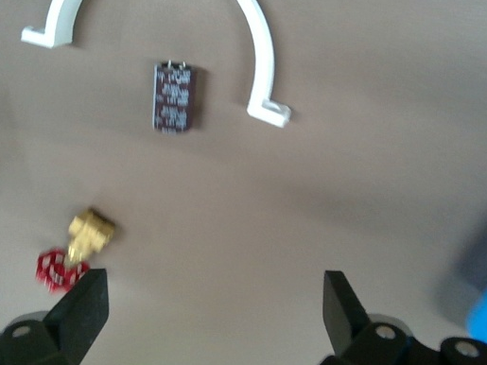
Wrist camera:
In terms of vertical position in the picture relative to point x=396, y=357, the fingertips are further up.
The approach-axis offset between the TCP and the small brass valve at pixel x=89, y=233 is 158 millimeters.
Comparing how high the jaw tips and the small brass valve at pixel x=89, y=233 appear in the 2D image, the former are lower.
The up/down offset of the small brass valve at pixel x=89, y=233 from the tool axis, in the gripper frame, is 24 millimeters down.
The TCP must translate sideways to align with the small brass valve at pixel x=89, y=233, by 122 millimeters to the left.
